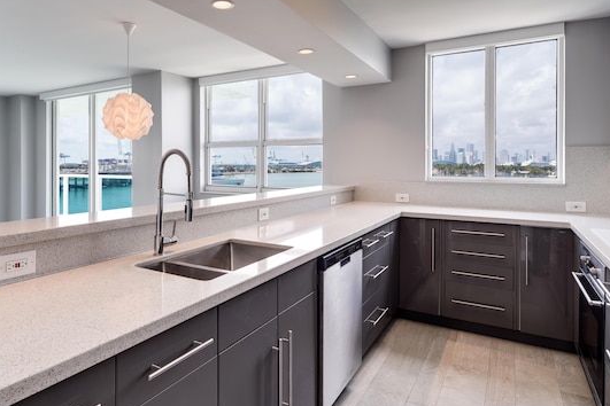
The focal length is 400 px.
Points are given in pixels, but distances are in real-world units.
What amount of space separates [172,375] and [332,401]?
1197mm

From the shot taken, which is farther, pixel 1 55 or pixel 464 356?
pixel 1 55

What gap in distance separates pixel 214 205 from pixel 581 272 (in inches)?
83.3

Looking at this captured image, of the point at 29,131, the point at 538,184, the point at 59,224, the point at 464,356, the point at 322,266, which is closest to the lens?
the point at 59,224

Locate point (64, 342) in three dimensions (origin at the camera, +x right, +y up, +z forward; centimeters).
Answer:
(-52, -30, 85)

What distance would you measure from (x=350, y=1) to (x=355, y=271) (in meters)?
1.86

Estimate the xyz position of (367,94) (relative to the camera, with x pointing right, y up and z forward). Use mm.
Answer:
(627, 1107, 4055)

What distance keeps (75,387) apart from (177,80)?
195 inches

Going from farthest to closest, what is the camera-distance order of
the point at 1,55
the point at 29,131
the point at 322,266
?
the point at 29,131
the point at 1,55
the point at 322,266

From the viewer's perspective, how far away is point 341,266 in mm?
2068

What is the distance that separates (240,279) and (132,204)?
4680 millimetres

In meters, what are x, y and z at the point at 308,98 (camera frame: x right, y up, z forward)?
(0.04, 1.28, 4.81)

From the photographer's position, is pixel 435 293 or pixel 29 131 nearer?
pixel 435 293

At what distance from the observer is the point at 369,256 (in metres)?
2.52

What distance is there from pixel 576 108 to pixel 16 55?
17.9 feet

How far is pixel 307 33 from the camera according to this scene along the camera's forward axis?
2.51m

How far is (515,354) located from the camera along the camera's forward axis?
2736 mm

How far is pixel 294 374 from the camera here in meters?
1.66

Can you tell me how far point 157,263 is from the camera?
1.64 metres

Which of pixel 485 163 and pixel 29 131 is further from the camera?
pixel 29 131

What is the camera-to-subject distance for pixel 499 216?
116 inches

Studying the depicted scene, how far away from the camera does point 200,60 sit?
449 cm

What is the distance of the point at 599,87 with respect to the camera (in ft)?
10.3
